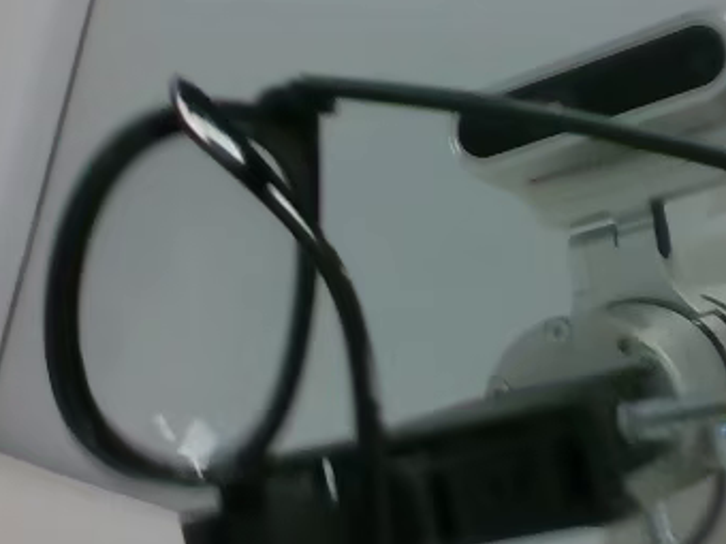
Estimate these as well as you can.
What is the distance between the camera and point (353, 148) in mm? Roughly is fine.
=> 773 millimeters
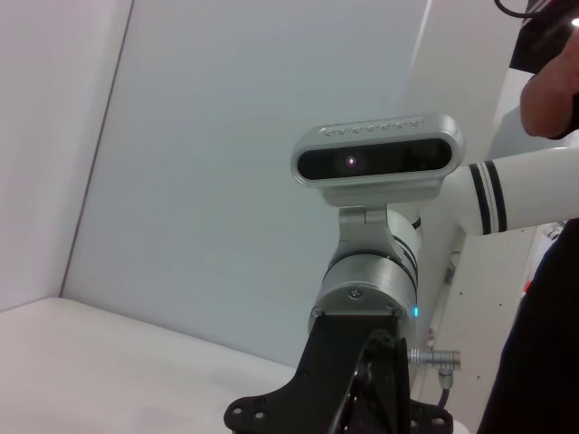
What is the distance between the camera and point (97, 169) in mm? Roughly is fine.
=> 783 millimeters
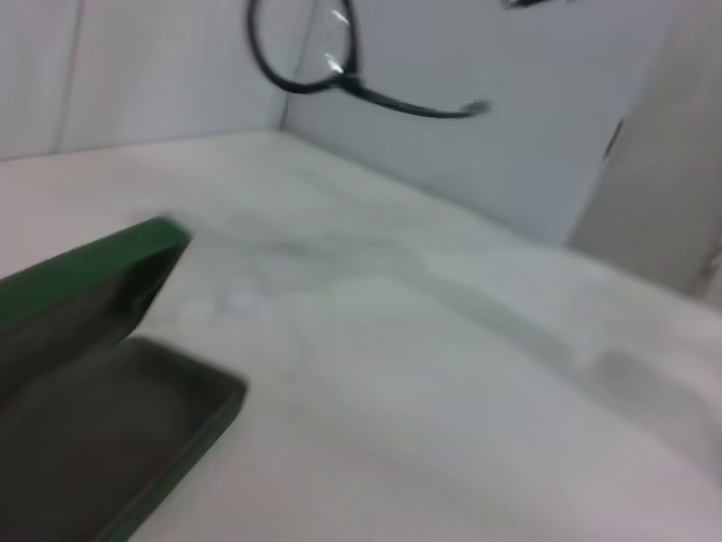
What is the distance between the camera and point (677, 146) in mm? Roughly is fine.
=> 1558 millimeters
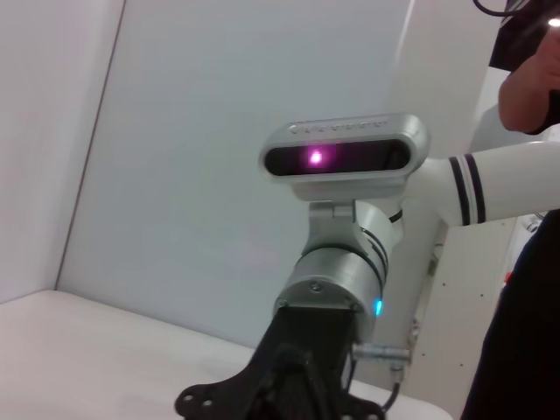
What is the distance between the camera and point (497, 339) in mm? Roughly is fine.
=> 1078 millimeters
